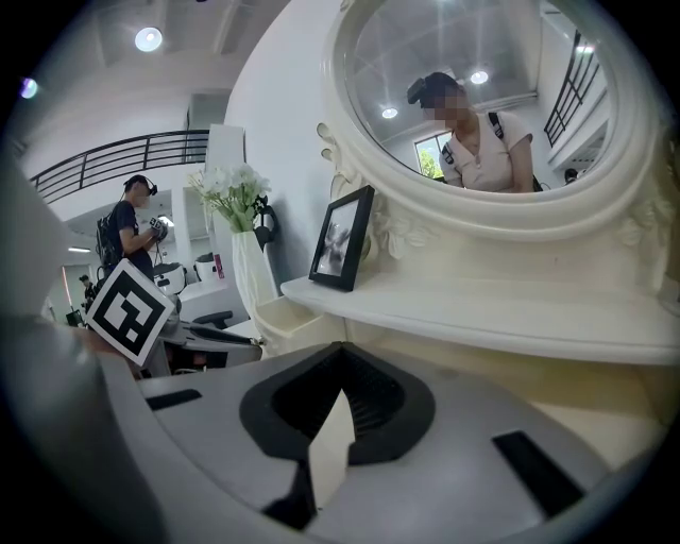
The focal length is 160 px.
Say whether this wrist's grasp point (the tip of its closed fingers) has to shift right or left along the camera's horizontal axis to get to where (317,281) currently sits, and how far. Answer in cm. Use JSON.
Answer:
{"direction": "left", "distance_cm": 3.5}

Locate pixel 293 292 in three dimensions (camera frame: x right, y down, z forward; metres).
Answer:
(-0.077, 0.040, 0.249)

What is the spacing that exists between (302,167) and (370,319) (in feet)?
1.612

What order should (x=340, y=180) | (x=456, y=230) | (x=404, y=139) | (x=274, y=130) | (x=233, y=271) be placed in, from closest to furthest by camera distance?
(x=456, y=230) < (x=404, y=139) < (x=340, y=180) < (x=274, y=130) < (x=233, y=271)

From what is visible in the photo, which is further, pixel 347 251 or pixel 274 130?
pixel 274 130

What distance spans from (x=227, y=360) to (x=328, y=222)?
26.2 cm

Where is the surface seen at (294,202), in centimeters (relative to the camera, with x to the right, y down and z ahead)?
(-16.5, -22.8, 52.3)

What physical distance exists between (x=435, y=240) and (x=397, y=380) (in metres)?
0.190

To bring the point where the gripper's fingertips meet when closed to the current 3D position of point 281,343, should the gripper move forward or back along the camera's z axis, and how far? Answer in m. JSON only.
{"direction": "forward", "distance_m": 0.070}

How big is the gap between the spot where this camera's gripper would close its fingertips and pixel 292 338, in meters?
0.082

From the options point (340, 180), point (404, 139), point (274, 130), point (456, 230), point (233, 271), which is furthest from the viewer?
point (233, 271)

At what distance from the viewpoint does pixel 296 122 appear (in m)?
0.409

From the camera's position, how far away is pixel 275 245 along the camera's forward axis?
0.724 m

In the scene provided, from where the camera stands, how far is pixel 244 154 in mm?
935

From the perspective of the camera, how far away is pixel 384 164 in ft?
0.675

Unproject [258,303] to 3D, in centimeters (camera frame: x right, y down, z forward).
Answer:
(-17.4, 7.4, 30.9)

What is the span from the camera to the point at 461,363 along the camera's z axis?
0.497 ft

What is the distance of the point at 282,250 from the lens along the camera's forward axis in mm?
675

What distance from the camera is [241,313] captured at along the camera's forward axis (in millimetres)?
977

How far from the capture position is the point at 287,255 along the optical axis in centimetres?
64.5

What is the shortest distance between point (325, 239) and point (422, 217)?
164 mm

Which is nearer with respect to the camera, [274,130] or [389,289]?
[389,289]

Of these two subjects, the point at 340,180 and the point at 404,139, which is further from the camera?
the point at 340,180

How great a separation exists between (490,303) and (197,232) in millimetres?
3905

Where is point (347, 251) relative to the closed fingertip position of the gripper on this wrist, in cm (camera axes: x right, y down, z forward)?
(1.5, -7.6, 11.1)

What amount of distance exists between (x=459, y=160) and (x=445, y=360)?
26.6cm

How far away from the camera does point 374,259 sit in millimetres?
282
